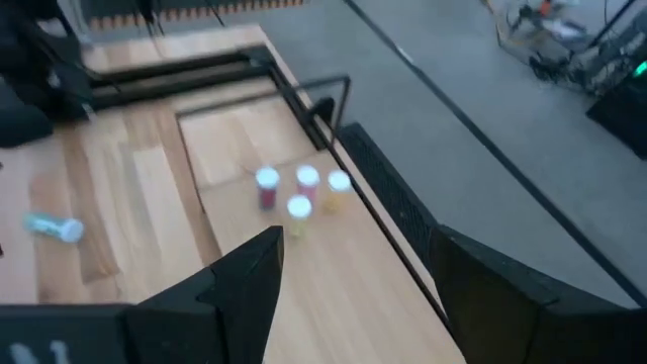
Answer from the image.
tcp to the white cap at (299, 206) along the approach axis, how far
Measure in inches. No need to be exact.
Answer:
9
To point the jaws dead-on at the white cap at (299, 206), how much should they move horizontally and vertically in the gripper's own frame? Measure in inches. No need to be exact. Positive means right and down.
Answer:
[-2, 4]
